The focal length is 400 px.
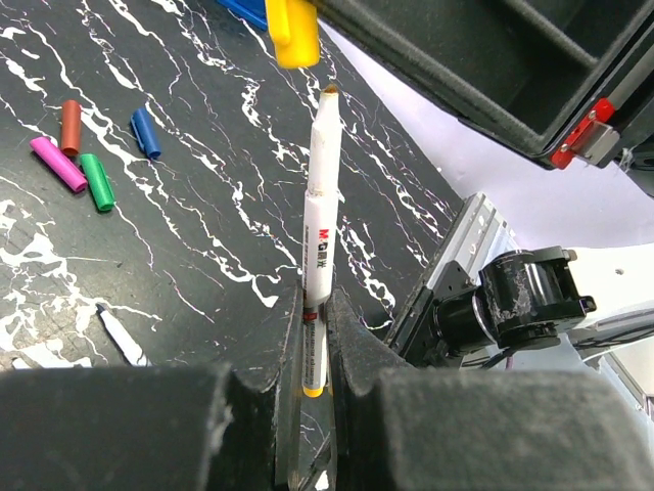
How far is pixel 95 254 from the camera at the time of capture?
0.891 ft

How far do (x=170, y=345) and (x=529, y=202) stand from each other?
1.885 ft

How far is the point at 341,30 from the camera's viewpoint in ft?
0.30

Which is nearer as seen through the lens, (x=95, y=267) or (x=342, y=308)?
(x=342, y=308)

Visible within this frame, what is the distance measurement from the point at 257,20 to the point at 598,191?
1.715 feet

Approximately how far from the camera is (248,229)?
1.170ft

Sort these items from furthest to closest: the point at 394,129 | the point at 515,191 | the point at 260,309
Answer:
the point at 515,191 > the point at 394,129 > the point at 260,309

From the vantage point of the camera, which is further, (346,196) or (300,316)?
(346,196)

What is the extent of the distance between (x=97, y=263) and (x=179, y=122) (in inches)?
6.08

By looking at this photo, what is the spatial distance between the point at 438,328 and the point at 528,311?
106 mm

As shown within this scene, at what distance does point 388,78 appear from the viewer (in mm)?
600

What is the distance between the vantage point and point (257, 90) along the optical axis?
44.0 cm

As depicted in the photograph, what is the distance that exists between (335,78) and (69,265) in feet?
1.38

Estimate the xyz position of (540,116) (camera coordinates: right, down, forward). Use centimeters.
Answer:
(6.0, -3.6, 10.7)

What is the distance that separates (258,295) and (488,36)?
0.27m

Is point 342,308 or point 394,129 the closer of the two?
point 342,308

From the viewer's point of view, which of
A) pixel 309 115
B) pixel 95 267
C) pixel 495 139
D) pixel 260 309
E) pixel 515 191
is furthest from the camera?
pixel 515 191

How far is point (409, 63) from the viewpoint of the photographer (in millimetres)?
96

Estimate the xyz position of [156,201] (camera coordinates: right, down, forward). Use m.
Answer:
(-0.128, -0.037, 0.315)

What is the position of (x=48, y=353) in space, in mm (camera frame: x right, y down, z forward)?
(-160, 62, 234)

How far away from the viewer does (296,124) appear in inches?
18.00

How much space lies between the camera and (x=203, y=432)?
0.03 m

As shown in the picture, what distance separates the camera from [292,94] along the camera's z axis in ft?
1.55
